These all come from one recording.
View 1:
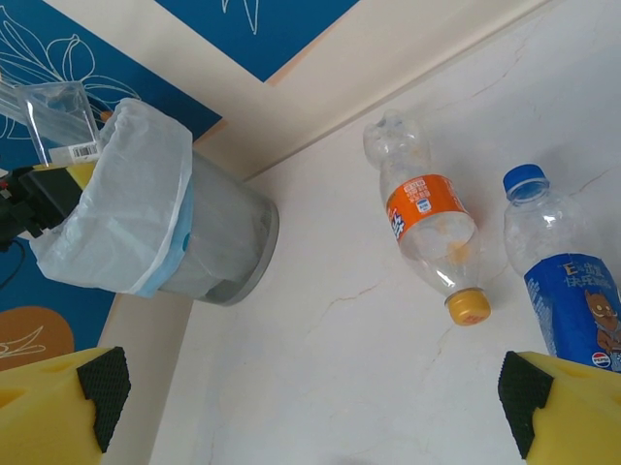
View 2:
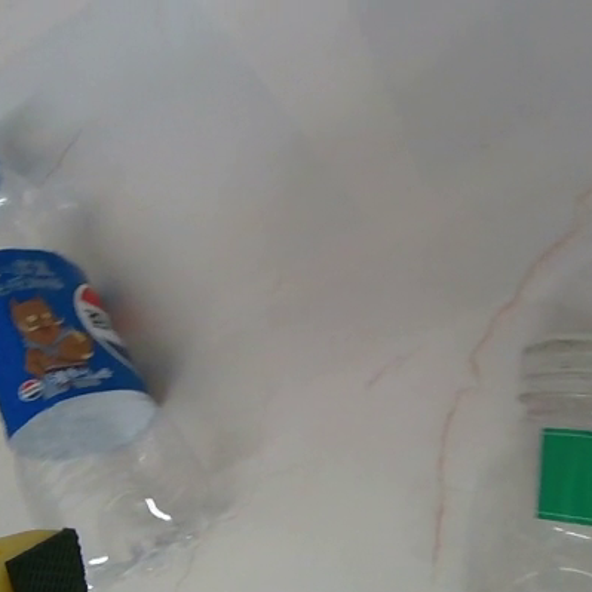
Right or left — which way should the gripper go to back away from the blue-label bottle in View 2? right
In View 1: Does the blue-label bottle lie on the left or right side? right
